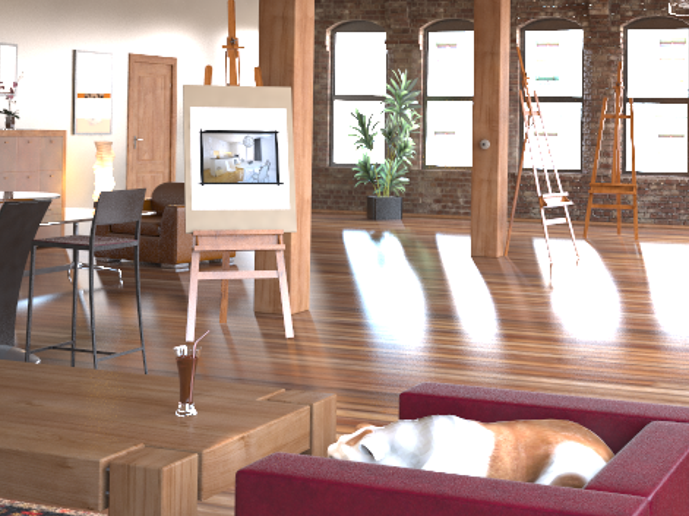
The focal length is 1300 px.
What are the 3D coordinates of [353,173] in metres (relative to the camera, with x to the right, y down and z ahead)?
(0.13, -1.24, 19.01)

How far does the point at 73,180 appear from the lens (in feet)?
48.1

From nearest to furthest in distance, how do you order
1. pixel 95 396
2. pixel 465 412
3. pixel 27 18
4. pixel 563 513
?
pixel 563 513 → pixel 465 412 → pixel 95 396 → pixel 27 18

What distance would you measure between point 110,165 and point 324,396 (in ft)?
34.8

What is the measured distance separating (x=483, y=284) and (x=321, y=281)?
1364 mm

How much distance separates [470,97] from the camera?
59.9 feet

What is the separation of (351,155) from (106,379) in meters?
15.3

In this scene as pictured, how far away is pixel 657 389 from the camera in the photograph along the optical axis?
6656 millimetres

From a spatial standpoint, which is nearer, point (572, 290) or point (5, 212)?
point (5, 212)

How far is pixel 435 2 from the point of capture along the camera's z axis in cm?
1817

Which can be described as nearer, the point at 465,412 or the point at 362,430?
the point at 362,430

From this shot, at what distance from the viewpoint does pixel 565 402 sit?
353cm

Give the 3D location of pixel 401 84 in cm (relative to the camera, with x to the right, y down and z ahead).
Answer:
(82, -251, 1855)

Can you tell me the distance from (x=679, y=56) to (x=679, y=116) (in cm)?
81

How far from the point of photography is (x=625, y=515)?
2.54 meters

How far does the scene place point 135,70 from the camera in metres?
15.6

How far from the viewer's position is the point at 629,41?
17.2 m

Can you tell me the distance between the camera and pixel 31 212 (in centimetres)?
714

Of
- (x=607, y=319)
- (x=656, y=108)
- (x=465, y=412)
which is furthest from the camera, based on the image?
(x=656, y=108)

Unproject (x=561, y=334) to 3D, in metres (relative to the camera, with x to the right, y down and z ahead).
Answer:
(1.40, 0.49, 8.38)

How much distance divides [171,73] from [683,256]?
22.3ft

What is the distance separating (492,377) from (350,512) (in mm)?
4265

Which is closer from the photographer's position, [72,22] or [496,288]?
[496,288]
